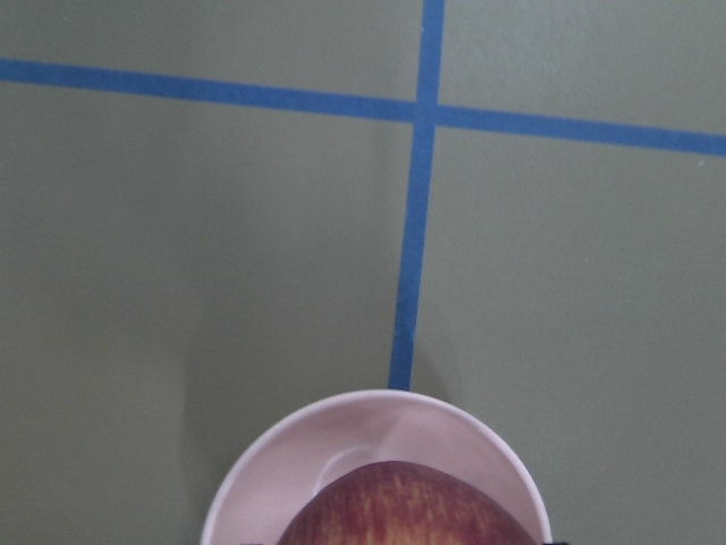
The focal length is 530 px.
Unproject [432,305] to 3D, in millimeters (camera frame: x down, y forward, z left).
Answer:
(14, 242, -32)

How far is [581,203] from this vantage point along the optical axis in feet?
0.809

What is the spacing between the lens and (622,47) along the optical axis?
0.249 metres

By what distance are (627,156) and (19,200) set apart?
278 mm

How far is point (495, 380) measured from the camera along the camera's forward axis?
0.243 metres

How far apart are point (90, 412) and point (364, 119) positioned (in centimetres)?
17.9

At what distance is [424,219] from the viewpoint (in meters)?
0.242

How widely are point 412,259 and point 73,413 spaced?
0.543 feet

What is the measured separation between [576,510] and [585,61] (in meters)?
0.210

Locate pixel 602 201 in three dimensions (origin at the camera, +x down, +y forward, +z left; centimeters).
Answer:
(-3.4, 24.7, -11.3)

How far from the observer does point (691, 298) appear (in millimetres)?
250

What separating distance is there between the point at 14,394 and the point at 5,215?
7.9cm

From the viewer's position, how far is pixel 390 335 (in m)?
0.241

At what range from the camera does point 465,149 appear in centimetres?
24.4

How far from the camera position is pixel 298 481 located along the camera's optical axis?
0.220 metres

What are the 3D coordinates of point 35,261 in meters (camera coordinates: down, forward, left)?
(-0.006, 0.233, 0.145)

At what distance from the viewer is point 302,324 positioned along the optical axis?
238mm

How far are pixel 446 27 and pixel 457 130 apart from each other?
1.88 inches
